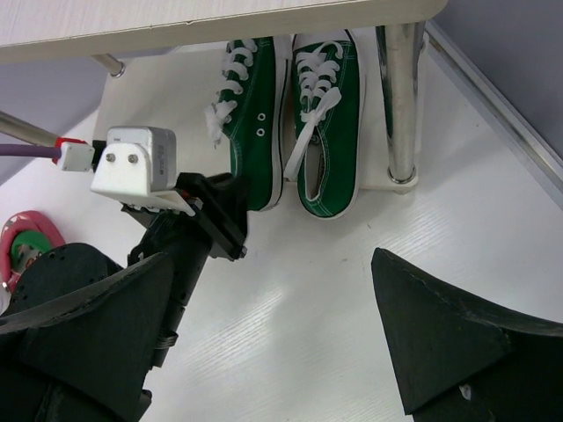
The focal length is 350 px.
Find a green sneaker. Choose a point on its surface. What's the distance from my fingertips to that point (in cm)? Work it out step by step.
Where the fingertips would meet: at (270, 258), depth ~ 14.9 cm
Green sneaker: at (244, 116), depth ~ 38.5 cm
Ahead = object depth - fingertip depth = 38.5 - 14.9 = 23.6 cm
Right of the fingertips ~ -3.7 cm
Down from the fingertips ~ -12.7 cm
Distance = sqrt(ahead**2 + right**2 + down**2) = sqrt(23.6**2 + (-3.7)**2 + (-12.7)**2) = 27.1 cm
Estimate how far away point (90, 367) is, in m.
0.09
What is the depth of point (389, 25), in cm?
15.9
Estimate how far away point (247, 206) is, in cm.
37.5
